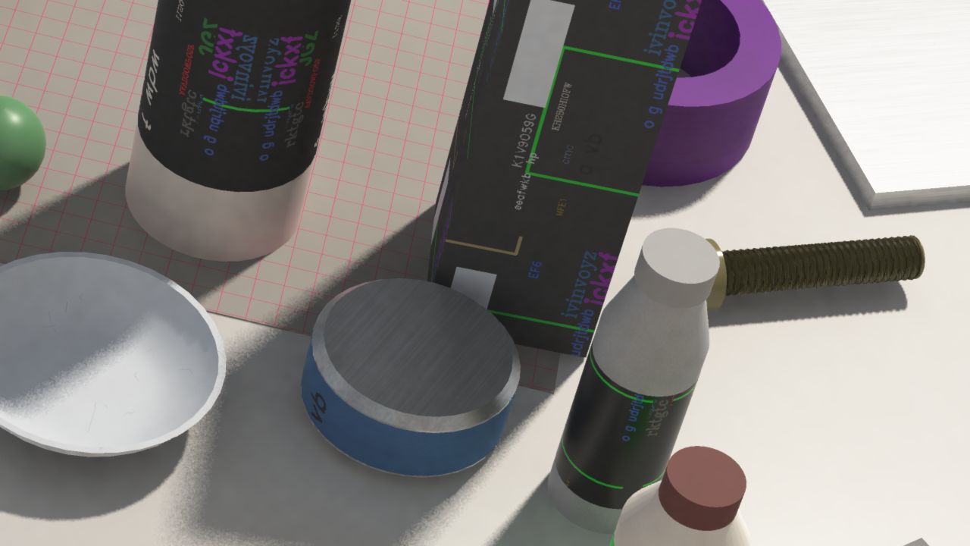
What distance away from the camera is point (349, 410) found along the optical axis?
1.273 meters

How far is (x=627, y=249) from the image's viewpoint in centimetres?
141.8

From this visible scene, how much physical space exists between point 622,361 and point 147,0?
352 mm

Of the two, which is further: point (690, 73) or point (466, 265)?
point (690, 73)

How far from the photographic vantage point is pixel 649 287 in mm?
1215

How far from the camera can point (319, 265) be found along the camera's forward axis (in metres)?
1.369

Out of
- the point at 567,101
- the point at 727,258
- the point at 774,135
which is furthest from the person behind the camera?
the point at 774,135

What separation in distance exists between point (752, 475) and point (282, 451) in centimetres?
19.6

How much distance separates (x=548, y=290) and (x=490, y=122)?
9.2 cm

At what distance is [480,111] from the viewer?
1277 millimetres

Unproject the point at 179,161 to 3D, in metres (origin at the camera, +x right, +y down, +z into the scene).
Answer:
(-0.125, -0.045, 1.327)

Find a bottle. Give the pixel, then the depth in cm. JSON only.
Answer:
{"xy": [636, 381], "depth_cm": 123.5}

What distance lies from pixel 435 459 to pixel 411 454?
0.011 meters

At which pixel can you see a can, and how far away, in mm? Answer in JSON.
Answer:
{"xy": [410, 378], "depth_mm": 1282}

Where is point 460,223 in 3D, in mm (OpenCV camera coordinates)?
(-10, -20, 1315)

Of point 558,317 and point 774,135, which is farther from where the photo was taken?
point 774,135

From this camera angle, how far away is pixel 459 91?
1.471m

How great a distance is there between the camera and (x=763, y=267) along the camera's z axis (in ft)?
4.578

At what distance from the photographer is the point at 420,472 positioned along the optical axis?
4.218ft
